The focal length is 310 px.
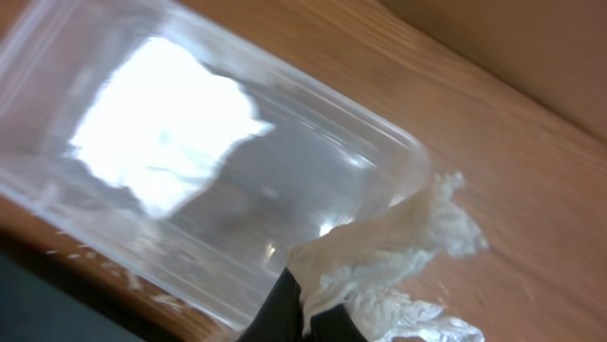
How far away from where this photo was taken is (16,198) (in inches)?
12.68

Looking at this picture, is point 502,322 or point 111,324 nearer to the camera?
point 111,324

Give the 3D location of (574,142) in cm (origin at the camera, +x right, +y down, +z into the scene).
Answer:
(29.7, -3.3, 33.8)

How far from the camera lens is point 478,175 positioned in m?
0.33

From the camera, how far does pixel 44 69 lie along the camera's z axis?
1.091 ft

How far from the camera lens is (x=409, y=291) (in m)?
0.32

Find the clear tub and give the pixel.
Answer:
(313,142)

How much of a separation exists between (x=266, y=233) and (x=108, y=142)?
0.636ft

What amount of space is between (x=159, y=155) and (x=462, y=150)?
325 millimetres

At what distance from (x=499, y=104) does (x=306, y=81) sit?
0.21 meters

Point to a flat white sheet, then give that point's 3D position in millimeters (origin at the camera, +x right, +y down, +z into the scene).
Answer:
(162,133), at (-152, -42, 327)

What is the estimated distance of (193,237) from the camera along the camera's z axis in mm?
323

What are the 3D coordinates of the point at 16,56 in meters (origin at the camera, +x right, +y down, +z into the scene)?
(-0.316, -0.127, 0.334)

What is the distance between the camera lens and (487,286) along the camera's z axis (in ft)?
1.07

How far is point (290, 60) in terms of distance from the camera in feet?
1.11

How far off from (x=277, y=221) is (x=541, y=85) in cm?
30.7

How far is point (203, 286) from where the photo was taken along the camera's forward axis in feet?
1.05

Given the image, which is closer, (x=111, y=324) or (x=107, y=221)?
(x=111, y=324)

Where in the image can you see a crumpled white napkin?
[389,252]
